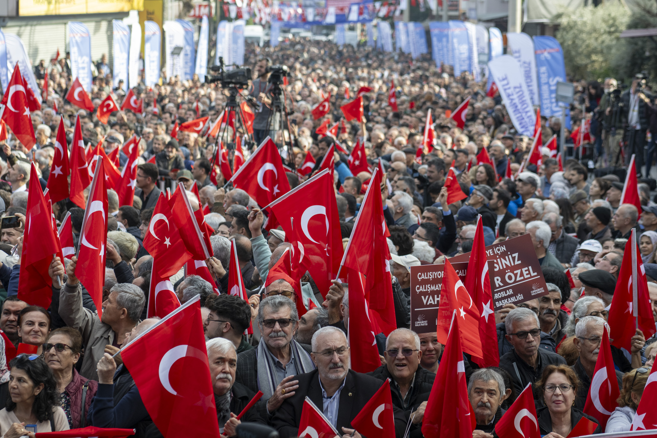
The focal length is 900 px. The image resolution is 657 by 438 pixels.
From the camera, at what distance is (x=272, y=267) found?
6.72 metres

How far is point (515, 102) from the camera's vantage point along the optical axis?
57.6 feet

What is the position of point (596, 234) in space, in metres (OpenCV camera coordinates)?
(2.88, 0.16, 9.64)

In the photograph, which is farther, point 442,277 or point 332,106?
point 332,106

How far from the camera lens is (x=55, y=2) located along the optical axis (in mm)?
37544

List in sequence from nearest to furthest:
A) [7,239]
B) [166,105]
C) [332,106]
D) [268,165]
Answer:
[7,239]
[268,165]
[166,105]
[332,106]

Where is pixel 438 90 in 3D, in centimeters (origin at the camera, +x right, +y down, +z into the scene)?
(401, -467, 3266)

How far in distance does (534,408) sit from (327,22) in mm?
69788

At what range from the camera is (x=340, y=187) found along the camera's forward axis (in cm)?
1288

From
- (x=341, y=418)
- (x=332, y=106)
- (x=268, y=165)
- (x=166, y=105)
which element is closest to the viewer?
(x=341, y=418)

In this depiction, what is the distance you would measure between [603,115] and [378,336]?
1505 cm

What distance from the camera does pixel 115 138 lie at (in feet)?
48.4

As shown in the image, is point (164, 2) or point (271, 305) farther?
point (164, 2)

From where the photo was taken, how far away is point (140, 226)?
9.25 metres

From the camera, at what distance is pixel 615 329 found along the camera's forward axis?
6118 millimetres

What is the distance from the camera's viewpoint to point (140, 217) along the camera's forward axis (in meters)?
9.36

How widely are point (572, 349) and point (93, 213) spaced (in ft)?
11.3

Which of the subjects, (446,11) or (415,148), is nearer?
(415,148)

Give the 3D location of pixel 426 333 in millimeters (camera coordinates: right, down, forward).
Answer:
(632, 739, 5816)

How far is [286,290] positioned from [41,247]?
1753 millimetres

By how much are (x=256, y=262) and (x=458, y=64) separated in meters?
33.1

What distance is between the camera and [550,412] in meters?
5.01

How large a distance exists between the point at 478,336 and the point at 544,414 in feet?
2.56
